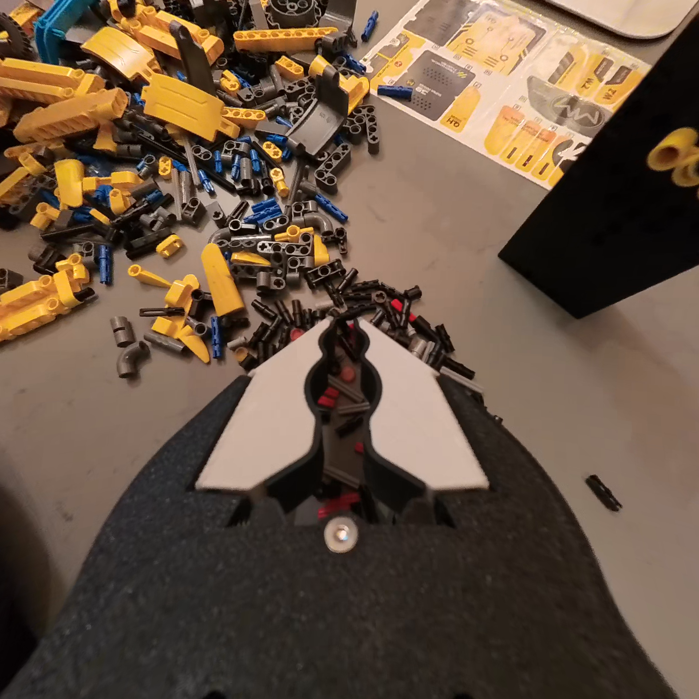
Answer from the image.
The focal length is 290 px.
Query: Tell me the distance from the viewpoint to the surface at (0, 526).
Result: 5.7 in
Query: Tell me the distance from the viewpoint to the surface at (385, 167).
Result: 7.4 in
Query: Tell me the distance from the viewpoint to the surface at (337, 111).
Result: 7.1 in
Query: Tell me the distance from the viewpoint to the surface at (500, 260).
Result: 6.7 in
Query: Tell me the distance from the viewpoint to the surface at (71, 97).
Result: 7.5 in
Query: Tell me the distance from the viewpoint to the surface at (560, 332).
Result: 6.3 in
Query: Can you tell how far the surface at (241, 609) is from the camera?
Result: 1.7 in
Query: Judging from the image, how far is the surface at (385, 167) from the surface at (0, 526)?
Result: 11.3 in
